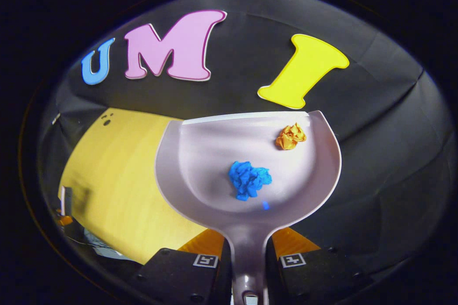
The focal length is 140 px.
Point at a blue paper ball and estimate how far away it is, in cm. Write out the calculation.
Pixel: (249, 179)
Edges: (232, 184), (268, 171)
Size in pixels = √((268 - 232)² + (184 - 171)²) = 38 px
Actual size ≈ 4.2 cm
Distance from the camera = focal length × actual size / size in pixels = 140 × 4.2 / 38 = 15.5 cm
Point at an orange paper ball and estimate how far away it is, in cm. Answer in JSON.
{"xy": [290, 136], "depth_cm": 15.8}
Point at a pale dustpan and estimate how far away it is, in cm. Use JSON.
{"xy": [202, 151], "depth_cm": 16.5}
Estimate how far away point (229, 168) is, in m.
0.158
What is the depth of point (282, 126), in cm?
16.3
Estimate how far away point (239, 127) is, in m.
0.164
